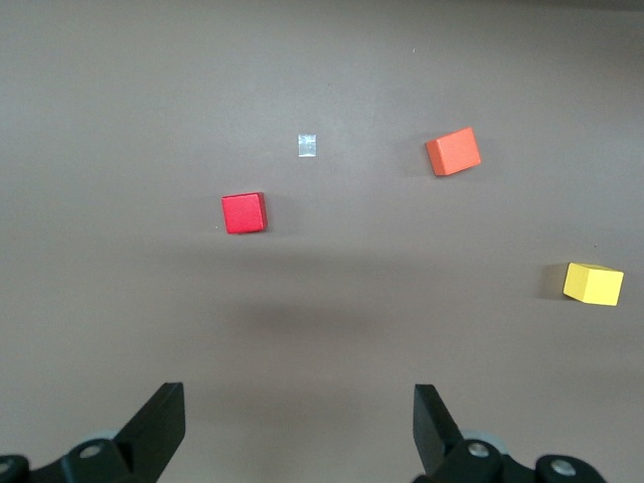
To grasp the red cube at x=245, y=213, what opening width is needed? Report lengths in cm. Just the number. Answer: 5.6
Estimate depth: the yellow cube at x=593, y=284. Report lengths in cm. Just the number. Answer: 54.3
